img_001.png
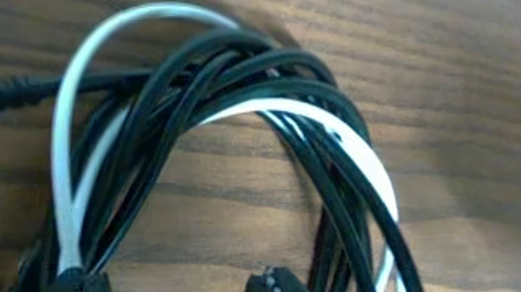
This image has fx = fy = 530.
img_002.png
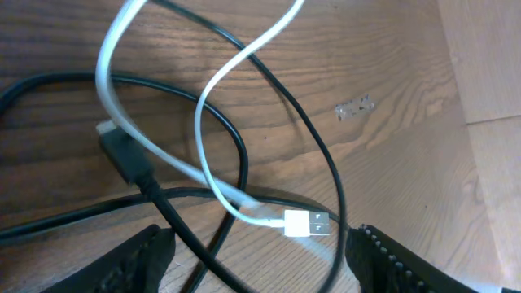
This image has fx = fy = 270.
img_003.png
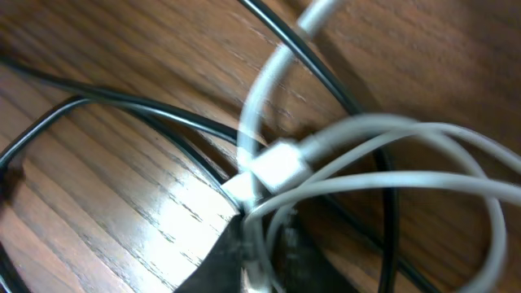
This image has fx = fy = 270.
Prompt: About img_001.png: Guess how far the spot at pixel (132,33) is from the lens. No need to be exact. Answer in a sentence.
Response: The spot at pixel (132,33) sits about 13 cm away.

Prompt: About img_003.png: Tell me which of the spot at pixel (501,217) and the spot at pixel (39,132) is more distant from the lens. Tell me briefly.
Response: The spot at pixel (39,132), I'd say.

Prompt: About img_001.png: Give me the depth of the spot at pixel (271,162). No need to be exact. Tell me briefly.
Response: Around 16 cm.

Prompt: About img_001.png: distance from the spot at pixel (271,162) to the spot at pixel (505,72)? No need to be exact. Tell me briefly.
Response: Best guess: 13 cm.

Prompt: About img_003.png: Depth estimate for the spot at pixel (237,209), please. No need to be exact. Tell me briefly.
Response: Looks like 10 cm.

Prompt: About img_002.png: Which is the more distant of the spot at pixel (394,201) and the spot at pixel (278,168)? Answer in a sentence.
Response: It's the spot at pixel (394,201).

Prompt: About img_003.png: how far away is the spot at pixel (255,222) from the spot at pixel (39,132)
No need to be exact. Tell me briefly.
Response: Roughly 10 cm.

